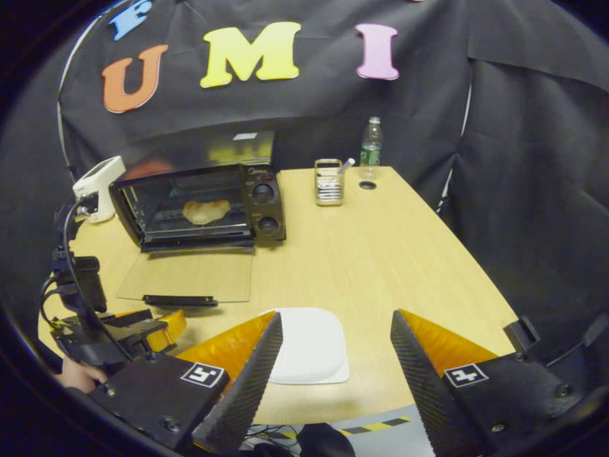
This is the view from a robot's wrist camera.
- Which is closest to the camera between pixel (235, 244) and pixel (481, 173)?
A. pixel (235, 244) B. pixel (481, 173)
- A
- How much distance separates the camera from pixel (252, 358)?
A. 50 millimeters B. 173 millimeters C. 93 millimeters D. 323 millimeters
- C
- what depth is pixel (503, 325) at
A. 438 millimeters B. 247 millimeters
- B
